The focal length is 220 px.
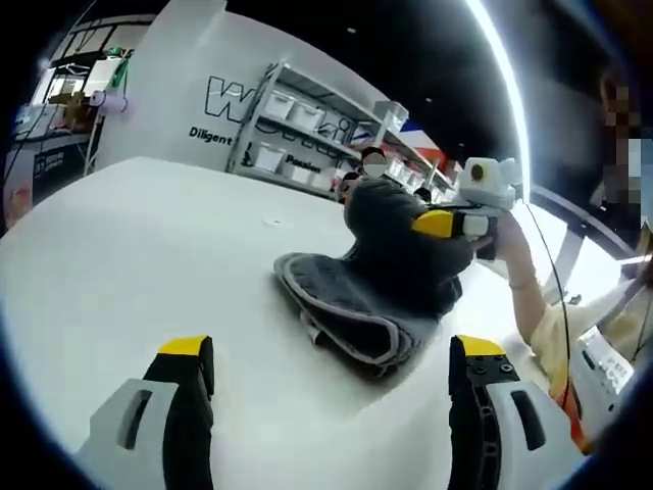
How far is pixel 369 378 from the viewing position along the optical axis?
15.3cm

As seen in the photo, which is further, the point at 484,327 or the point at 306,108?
the point at 306,108

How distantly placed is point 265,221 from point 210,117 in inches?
91.61

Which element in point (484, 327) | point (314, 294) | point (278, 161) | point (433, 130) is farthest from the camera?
point (433, 130)

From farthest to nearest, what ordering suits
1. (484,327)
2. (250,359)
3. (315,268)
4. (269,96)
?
(269,96)
(484,327)
(315,268)
(250,359)

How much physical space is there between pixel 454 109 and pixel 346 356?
3896mm

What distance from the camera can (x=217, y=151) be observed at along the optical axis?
2.10 meters

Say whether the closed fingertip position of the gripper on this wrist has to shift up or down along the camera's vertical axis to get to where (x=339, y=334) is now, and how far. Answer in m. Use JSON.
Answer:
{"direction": "down", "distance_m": 0.023}

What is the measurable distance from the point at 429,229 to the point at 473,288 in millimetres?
590

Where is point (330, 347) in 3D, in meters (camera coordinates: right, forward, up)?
(0.000, 0.174, -0.090)

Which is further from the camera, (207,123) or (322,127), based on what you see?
(322,127)

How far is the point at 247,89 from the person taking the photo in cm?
191.6

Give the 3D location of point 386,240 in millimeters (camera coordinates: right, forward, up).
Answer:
(60, 230, 5)

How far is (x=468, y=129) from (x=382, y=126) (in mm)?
2055

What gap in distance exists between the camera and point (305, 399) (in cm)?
11.5

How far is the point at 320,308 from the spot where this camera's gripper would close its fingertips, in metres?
0.06

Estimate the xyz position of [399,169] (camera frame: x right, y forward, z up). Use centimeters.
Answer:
(105.9, 307.7, 114.7)

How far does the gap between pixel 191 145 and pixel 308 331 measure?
2.58m

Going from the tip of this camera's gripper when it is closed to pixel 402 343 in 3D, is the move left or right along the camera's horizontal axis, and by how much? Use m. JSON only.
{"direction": "right", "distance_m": 0.059}

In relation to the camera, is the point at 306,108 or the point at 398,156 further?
the point at 398,156

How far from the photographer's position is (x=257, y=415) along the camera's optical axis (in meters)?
0.09

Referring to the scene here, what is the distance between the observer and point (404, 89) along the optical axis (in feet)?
8.58

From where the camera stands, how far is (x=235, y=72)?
1719 mm

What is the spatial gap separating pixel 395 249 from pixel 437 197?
14.176 feet

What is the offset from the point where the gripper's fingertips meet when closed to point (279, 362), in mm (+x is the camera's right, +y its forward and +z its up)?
(-35, 14, -36)

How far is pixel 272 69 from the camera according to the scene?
1.79 metres

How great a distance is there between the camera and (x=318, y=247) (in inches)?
15.96
